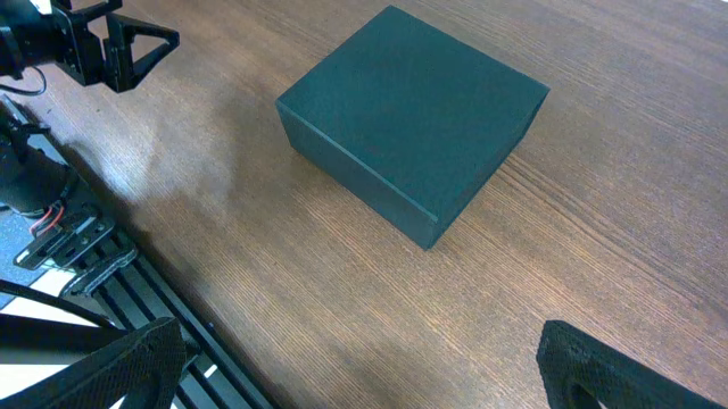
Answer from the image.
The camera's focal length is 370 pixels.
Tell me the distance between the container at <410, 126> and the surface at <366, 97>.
2.2 inches
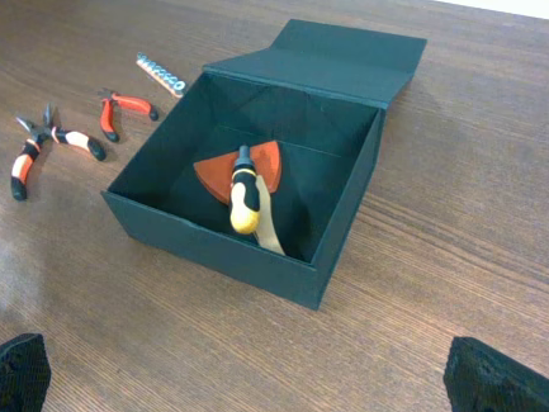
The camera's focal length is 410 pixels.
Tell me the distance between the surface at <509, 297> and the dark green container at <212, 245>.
10.0 inches
